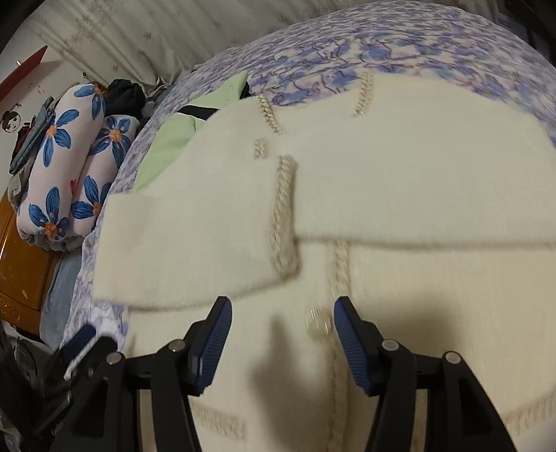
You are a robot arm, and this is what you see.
[request] Please tell me the depth of point x=425, y=170 as seen from the camera. I need it in mm. No need to be exact.
[reply] Roughly 170mm
[request] Of point x=330, y=92 and point x=286, y=265, which sits deeper in the scene?
[reply] Point x=330, y=92
[request] How far is point x=286, y=265 to point x=330, y=92? I need it in mm. No need to be exact.
[reply] Roughly 283mm
[request] What's the range from the camera to point x=133, y=329? I need it in mm. No need to be exact.
[reply] Roughly 237mm
[request] Which is nearer in depth, point x=333, y=56 or point x=468, y=155?
[reply] Point x=468, y=155
[request] Could you check if point x=341, y=403 is closer to the camera than 60mm?
[reply] No
